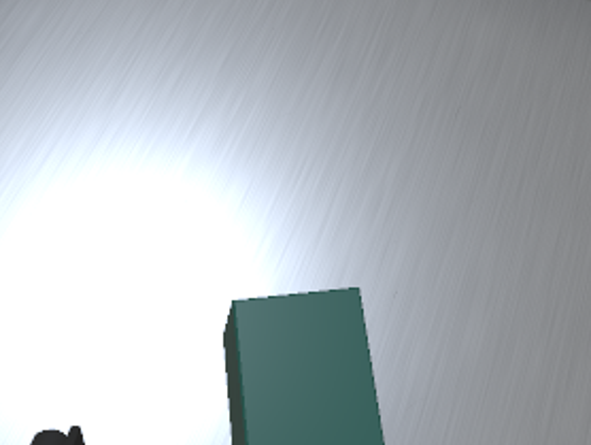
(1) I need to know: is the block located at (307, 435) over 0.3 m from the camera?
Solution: no
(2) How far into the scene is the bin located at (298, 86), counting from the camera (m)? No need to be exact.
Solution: 0.23 m
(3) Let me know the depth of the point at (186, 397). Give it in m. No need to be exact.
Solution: 0.20 m
